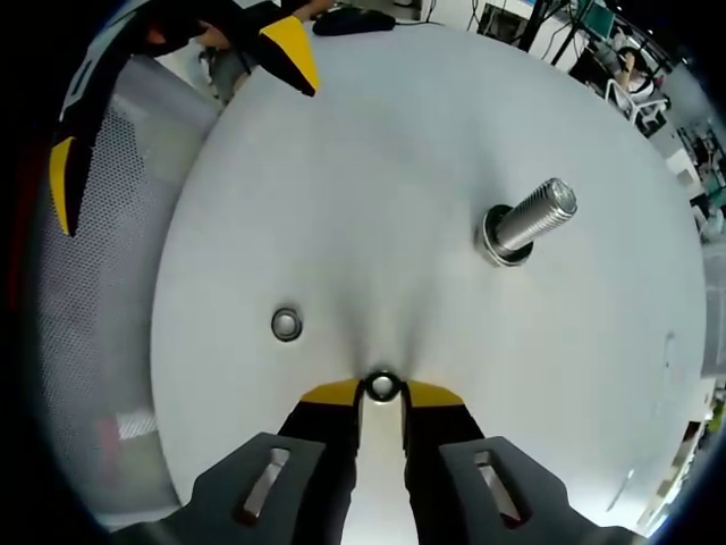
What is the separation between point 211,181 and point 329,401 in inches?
6.82

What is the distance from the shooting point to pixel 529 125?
15.4 cm

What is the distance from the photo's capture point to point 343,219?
136 mm

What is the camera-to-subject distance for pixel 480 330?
4.88 inches

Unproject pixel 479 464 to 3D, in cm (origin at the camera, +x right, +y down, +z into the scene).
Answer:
(3.1, 5.3, 4.8)

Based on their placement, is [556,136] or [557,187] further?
[556,136]

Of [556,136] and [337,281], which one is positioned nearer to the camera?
[337,281]

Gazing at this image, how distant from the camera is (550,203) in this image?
0.072 meters

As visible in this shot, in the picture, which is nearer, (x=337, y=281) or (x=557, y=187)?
(x=557, y=187)

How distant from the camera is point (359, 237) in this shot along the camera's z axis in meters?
0.134

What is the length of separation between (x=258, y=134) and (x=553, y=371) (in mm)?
277

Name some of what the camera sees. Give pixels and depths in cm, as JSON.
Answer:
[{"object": "flat-lying washer", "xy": [383, 386], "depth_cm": 11.8}]

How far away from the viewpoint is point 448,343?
0.404 ft

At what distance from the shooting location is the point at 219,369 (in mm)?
120

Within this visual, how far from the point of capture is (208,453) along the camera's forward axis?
10.8 cm

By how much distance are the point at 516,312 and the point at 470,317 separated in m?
0.032

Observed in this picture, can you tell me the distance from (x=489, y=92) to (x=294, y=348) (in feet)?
0.891

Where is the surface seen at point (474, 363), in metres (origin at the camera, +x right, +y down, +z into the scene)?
(0.058, 0.048, 0.121)
